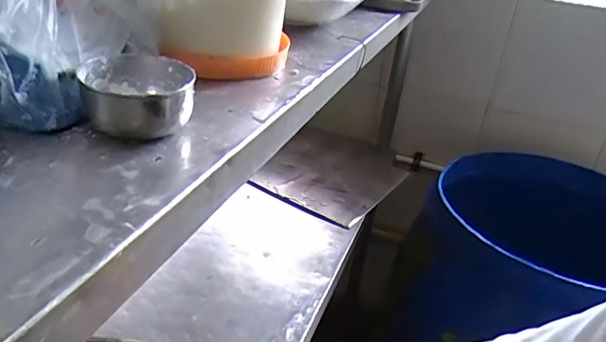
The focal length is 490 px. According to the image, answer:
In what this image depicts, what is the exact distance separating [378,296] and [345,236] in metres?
0.711

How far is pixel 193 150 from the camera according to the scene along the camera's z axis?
1.026 feet

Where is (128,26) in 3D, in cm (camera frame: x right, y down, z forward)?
(-13.5, -11.2, 37.5)

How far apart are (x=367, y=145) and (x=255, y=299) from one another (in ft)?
2.211

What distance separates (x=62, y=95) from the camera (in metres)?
0.306

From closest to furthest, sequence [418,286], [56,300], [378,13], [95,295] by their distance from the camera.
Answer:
[56,300], [95,295], [378,13], [418,286]

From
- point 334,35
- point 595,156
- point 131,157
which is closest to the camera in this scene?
point 131,157

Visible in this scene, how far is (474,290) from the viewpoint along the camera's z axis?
91.0 centimetres

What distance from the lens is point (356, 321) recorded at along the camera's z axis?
1.745 m

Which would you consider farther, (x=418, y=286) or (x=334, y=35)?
(x=418, y=286)

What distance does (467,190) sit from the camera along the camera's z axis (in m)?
1.050

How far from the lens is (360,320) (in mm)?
1738

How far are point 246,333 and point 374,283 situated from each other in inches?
34.44

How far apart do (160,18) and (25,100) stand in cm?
13.8

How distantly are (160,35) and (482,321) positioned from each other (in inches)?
32.05

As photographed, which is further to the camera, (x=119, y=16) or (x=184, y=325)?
(x=184, y=325)

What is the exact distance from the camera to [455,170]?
1066 mm

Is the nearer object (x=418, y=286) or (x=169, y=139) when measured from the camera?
(x=169, y=139)

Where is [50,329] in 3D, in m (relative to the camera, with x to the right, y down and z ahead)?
(-0.102, 0.064, 0.196)

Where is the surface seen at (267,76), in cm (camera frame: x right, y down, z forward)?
(-3.2, -8.4, 43.3)

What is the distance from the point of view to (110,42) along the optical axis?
0.365 metres

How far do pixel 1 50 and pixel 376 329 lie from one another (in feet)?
5.487

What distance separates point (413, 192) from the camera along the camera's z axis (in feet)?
4.669
